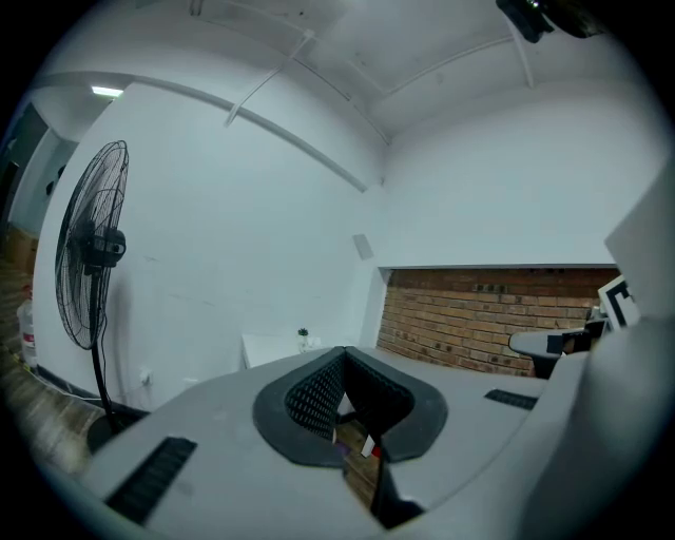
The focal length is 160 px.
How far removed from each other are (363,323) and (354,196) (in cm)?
109.1

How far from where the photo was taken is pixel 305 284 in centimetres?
106.6

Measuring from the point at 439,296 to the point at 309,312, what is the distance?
904 mm

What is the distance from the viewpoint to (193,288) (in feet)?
2.161

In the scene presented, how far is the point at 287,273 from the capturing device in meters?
0.990

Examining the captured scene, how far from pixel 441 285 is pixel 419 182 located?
86.0 centimetres

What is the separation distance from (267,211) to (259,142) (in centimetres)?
51.0

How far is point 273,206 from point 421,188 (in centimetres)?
113.8

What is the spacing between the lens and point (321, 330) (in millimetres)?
1132

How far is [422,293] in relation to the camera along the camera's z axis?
1.087m

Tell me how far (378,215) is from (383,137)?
3.747 ft

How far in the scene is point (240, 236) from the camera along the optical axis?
81.7 centimetres

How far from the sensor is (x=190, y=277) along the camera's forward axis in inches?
25.61

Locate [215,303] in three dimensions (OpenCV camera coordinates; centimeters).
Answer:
(-66.9, 18.0, 72.7)

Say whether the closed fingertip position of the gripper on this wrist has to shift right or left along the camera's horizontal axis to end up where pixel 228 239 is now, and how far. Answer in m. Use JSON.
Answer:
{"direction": "left", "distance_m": 0.625}

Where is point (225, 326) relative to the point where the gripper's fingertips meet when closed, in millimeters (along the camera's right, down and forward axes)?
(-643, 262, 639)

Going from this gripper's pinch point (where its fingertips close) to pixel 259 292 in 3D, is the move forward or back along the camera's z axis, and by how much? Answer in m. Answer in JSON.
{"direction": "forward", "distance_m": 0.772}

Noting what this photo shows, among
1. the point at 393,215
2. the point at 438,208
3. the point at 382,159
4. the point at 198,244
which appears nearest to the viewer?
the point at 198,244

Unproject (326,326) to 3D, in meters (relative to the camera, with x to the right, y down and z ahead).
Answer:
(-0.097, 0.427, 1.160)

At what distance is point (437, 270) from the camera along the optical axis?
1.043 meters

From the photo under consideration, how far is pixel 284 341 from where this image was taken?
87.8 centimetres

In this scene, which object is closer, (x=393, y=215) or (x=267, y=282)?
(x=267, y=282)

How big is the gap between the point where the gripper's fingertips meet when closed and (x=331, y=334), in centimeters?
117.0

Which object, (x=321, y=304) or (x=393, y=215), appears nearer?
(x=321, y=304)

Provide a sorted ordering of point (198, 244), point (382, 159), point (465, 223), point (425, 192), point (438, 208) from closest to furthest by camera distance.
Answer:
point (198, 244) < point (465, 223) < point (438, 208) < point (425, 192) < point (382, 159)

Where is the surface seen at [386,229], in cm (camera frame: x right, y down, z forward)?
(40.5, -35.0, 131.4)

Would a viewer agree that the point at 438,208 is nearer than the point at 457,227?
No
